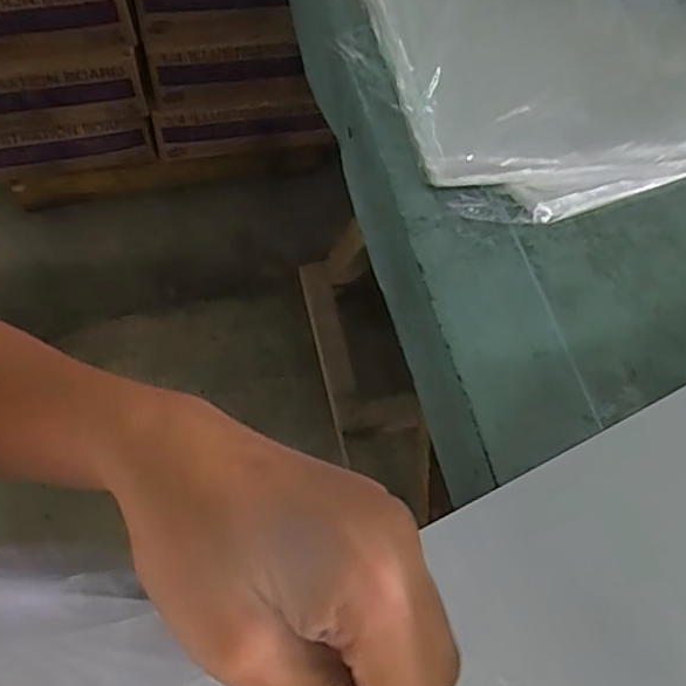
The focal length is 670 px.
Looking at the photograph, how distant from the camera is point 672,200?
447 millimetres

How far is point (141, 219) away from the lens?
5.296ft

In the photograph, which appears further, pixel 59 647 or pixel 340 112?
pixel 340 112

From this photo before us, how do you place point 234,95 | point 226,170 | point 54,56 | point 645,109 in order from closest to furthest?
point 645,109 → point 54,56 → point 234,95 → point 226,170

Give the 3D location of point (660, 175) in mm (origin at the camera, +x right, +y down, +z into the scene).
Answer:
(213, -114, 449)

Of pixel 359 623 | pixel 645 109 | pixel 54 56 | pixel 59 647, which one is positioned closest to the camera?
pixel 359 623

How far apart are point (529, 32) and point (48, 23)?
967 millimetres

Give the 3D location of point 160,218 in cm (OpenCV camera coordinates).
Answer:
(-44.5, -30.7, 162.5)

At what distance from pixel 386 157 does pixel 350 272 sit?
0.67m

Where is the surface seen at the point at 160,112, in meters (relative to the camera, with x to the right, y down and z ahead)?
(-0.366, -0.463, 1.332)

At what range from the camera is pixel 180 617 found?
0.17 m

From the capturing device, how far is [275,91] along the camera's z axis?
4.421 feet

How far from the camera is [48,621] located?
261 millimetres

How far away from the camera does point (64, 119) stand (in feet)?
4.17

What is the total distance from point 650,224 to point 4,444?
0.40m

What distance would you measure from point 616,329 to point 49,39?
1143 mm

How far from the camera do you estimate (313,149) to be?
1509 mm

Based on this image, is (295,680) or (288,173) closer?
(295,680)

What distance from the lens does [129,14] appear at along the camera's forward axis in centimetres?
116.8

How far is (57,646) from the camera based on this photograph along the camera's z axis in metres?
0.26

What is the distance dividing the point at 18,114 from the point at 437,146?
110.1cm

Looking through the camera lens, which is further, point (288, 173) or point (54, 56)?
point (288, 173)

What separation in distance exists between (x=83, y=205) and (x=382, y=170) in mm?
1278
